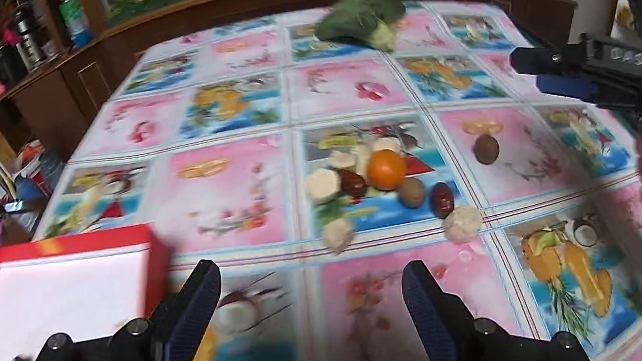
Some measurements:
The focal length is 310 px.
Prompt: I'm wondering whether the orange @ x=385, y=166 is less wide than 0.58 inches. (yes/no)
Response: no

